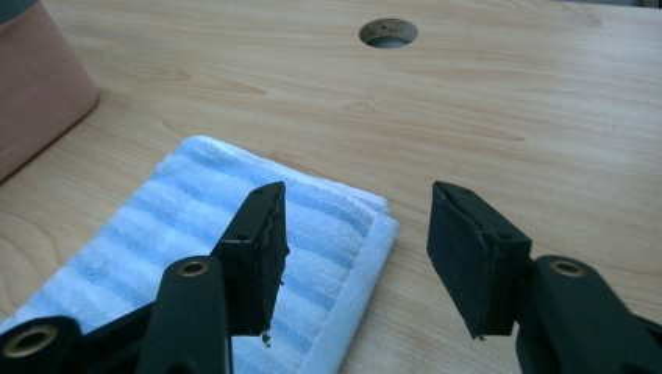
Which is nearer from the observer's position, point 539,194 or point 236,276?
point 236,276

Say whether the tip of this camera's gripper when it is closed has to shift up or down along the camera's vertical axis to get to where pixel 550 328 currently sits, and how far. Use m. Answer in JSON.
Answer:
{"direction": "down", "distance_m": 0.017}

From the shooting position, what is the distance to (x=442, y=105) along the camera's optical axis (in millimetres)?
224

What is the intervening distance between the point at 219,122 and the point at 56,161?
11.1cm

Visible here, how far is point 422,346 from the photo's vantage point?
0.450 feet

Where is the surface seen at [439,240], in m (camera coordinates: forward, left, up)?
(0.095, -0.031, -0.015)

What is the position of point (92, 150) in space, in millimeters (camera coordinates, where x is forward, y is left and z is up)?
(229, 161, 25)

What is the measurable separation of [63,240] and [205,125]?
0.348ft

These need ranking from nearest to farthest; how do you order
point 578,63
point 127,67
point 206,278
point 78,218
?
1. point 206,278
2. point 78,218
3. point 578,63
4. point 127,67

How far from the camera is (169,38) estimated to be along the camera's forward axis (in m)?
0.316

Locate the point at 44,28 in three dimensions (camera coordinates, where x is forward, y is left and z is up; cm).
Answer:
(20.9, 17.7, 9.8)

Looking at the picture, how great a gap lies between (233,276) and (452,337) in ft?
0.348

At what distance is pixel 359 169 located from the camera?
0.646ft

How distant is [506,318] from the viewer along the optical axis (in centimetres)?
7.3

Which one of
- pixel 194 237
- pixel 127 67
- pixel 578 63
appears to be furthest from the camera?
pixel 127 67

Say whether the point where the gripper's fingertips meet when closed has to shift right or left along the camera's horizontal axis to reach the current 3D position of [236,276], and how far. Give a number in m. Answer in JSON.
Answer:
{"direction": "left", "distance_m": 0.029}

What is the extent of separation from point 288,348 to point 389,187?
0.098 meters

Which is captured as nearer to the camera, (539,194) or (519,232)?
(519,232)

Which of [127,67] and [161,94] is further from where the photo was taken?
[127,67]

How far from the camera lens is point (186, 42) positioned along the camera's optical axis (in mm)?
306

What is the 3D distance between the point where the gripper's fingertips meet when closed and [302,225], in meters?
0.050

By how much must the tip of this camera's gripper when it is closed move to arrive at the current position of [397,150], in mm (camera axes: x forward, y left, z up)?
(91, -31, 28)

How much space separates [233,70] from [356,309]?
0.217 m

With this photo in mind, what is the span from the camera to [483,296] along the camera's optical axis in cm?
7.3

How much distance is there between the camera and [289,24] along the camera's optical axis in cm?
31.0

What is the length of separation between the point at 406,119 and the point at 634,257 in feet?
0.439

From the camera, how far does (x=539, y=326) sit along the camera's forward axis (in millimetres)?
63
